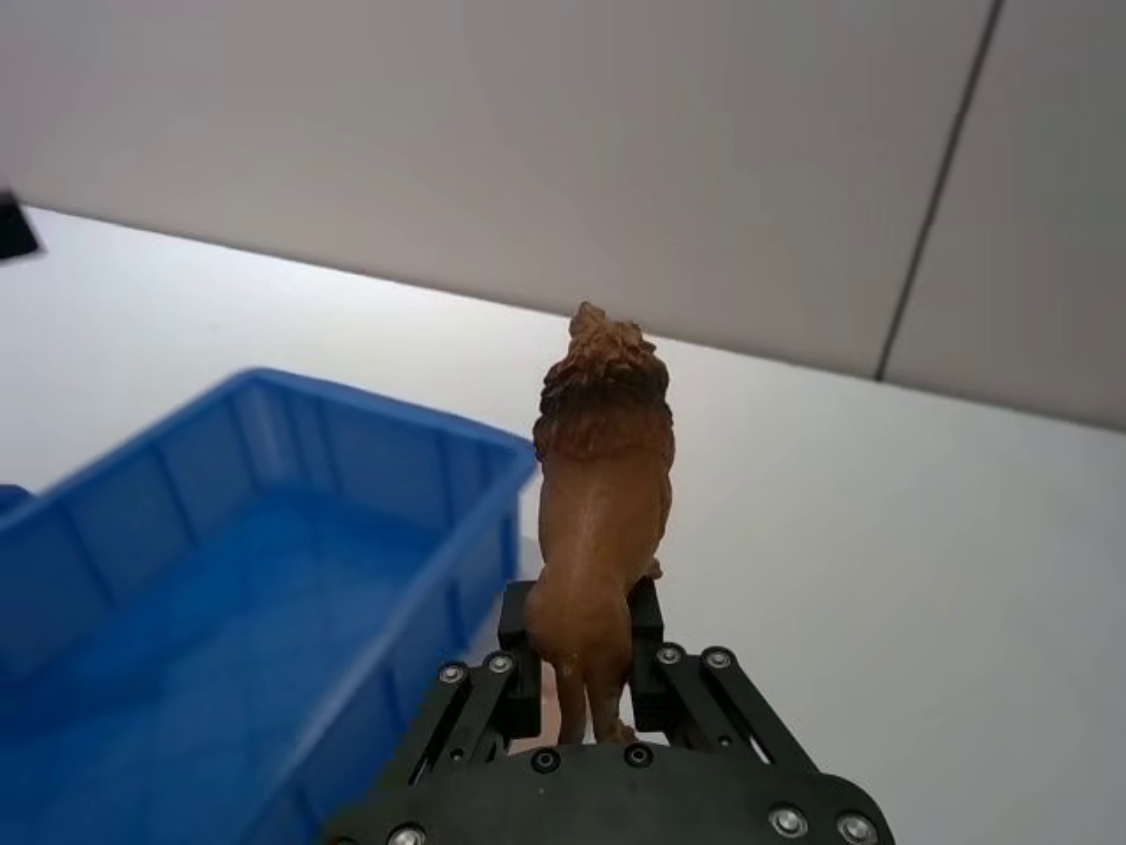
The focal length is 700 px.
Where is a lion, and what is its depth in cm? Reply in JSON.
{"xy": [599, 495], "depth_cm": 15.9}
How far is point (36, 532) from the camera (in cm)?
28.0
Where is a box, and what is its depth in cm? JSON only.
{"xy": [266, 581], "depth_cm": 33.9}
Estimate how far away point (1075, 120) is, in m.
0.392
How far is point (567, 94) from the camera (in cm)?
50.0
